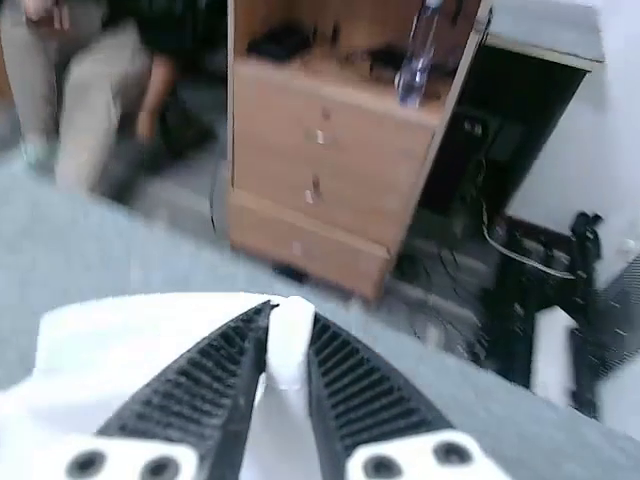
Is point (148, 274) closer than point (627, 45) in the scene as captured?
Yes

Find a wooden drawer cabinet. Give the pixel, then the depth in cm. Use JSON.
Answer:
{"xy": [330, 170], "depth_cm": 103.9}

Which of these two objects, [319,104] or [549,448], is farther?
[319,104]

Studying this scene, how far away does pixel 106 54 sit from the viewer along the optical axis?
1241 millimetres

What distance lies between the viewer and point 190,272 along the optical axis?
0.438 m

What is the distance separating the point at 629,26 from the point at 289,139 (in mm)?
794

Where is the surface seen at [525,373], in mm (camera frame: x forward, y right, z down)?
(931, 431, 285)

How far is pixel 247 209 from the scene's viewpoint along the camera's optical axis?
1.200 metres

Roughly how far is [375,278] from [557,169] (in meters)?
0.567

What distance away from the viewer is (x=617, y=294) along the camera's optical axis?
0.900m

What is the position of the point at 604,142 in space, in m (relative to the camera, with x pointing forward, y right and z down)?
(1.106, 0.704, -0.221)

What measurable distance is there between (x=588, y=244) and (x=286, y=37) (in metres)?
0.856

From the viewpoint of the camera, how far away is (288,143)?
1.036m

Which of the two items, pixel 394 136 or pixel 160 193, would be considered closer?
pixel 394 136

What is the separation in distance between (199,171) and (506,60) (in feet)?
3.396

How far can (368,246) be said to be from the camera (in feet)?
3.705

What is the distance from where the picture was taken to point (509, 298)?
1153 millimetres

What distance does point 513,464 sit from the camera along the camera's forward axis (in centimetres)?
34.5
